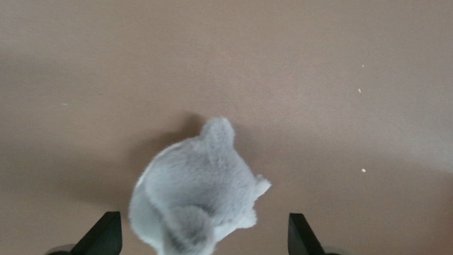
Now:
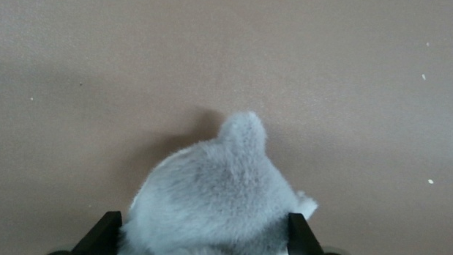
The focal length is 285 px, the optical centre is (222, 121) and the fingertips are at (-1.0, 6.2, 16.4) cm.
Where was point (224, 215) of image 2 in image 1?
[205, 186]
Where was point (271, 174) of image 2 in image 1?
[237, 161]
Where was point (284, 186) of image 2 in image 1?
[245, 169]
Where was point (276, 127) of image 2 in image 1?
[244, 127]
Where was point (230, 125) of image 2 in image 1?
[209, 127]
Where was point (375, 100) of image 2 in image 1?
[321, 107]
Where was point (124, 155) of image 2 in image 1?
[131, 146]
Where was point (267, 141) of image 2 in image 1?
[235, 138]
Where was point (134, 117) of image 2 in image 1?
[138, 118]
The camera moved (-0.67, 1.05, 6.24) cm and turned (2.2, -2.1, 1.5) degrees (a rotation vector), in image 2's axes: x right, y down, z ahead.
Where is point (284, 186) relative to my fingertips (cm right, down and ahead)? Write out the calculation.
Same point in image 1: (245, 169)
Lens distortion: small
Corrected for the turn = (245, 169) rotated by (-2.2, 2.1, -1.5) degrees = (257, 180)
Parallax in x = 257 - 284 = -27 px
Pixels from centre = 257 - 222 = 35 px
Depth = (focal length * move right - pixels from centre * move ahead) / parallax = (285 * (-0.67) - 35 * 6.24) / (-27) = (-190.95 - 218.4) / (-27) = -409.35 / (-27) = 15.2 cm
Right of the camera = (x - centre x) * depth / focal length = (284 - 222) * 15.2 / 285 = 3.3 cm
Down from the camera = (y - centre y) * depth / focal length = (186 - 121) * 15.2 / 285 = 3.5 cm
Offset = (right, down, depth) - fingertips = (3.3, 3.5, 15.2) - (-1.0, 6.2, 16.4) = (4.3, -2.7, -1.2) cm
Between the fingers? no
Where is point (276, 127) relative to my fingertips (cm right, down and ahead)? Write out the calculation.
Same point in image 1: (244, 127)
Lens distortion: small
Corrected for the turn = (244, 127) rotated by (-2.2, 2.1, -1.5) degrees = (255, 137)
Parallax in x = 255 - 276 = -21 px
Pixels from centre = 255 - 222 = 33 px
Depth = (focal length * move right - pixels from centre * move ahead) / parallax = (285 * (-0.67) - 33 * 6.24) / (-21) = (-190.95 - 205.92) / (-21) = -396.87 / (-21) = 18.9 cm
Right of the camera = (x - centre x) * depth / focal length = (276 - 222) * 18.9 / 285 = 3.6 cm
Down from the camera = (y - centre y) * depth / focal length = (127 - 121) * 18.9 / 285 = 0.4 cm
Offset = (right, down, depth) - fingertips = (3.6, 0.4, 18.9) - (-1.0, 6.2, 16.4) = (4.6, -5.8, 2.5) cm
Between the fingers? no
